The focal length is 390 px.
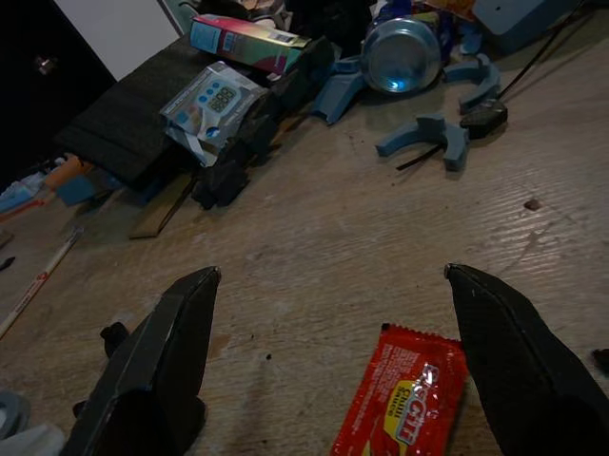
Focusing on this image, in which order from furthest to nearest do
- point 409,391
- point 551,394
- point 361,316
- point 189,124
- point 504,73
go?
point 189,124 → point 504,73 → point 361,316 → point 409,391 → point 551,394

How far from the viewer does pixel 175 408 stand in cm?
7.4

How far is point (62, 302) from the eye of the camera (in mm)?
320

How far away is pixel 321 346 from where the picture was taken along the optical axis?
0.561ft

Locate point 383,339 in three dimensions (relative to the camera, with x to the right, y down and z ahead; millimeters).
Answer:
(31, 47, 153)

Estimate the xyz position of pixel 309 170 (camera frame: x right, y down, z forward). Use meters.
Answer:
(0.003, -0.038, 0.291)

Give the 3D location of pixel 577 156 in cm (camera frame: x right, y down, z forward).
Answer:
(12.9, -3.1, 18.5)

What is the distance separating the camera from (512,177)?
0.636ft

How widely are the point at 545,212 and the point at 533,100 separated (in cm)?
9.6

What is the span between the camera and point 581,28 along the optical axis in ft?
0.878

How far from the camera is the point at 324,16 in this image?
1.344 ft

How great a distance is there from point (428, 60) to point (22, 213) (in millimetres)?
610

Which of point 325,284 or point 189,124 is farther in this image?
point 189,124

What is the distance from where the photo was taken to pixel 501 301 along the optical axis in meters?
0.081

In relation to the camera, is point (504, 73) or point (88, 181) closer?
point (504, 73)

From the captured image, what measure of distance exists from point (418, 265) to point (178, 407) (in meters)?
0.129

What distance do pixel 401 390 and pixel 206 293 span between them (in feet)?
0.260

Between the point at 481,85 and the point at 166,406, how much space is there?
0.269 m

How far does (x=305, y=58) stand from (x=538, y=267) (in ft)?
0.939

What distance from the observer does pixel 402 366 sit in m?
0.140

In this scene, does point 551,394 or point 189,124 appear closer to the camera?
point 551,394

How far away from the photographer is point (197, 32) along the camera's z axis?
434mm

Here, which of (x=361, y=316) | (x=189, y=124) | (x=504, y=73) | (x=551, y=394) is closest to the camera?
(x=551, y=394)
